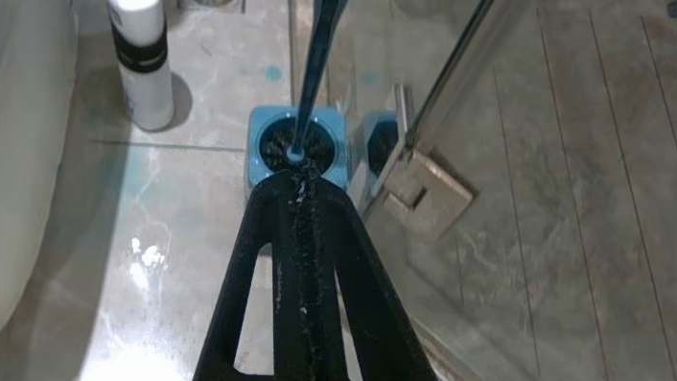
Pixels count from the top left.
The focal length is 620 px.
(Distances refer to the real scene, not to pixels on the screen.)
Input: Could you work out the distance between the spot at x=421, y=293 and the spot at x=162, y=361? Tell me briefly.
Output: That's roughly 0.300 m.
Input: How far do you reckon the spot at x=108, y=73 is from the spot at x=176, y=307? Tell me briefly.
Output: approx 0.354 m
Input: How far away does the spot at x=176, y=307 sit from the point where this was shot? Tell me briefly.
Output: About 0.701 m from the camera.
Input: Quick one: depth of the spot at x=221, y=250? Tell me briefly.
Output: 0.741 m from the camera.
